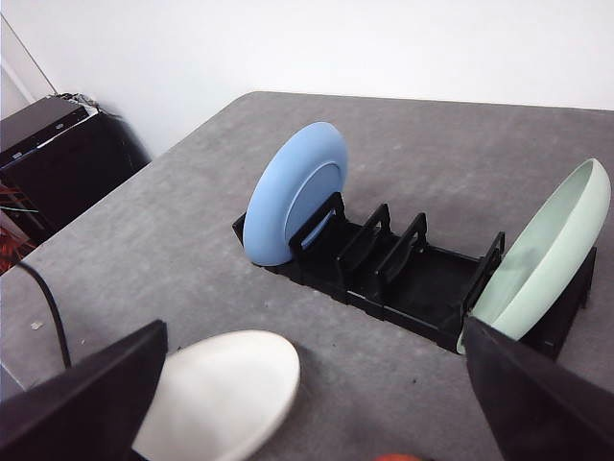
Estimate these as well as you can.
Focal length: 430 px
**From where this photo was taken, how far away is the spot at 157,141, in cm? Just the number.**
168.4

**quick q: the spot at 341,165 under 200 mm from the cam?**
no

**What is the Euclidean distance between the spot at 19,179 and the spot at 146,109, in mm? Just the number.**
489

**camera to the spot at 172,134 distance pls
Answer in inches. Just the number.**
62.2

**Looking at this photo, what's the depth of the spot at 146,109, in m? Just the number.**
1.570

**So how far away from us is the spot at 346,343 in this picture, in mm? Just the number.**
493

